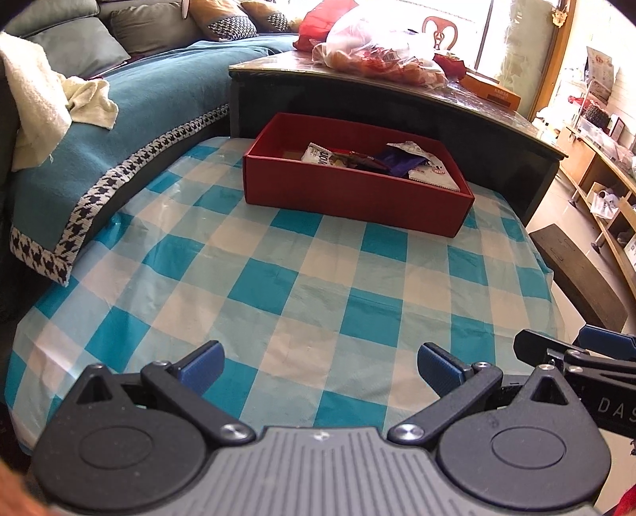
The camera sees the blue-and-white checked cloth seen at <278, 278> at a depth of 11.7 in.
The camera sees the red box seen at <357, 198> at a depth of 13.7 in.
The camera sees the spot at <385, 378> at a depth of 9.4 in.
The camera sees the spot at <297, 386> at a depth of 9.0 in.
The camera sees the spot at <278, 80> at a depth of 16.4 in.
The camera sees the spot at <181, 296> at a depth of 10.5 in.
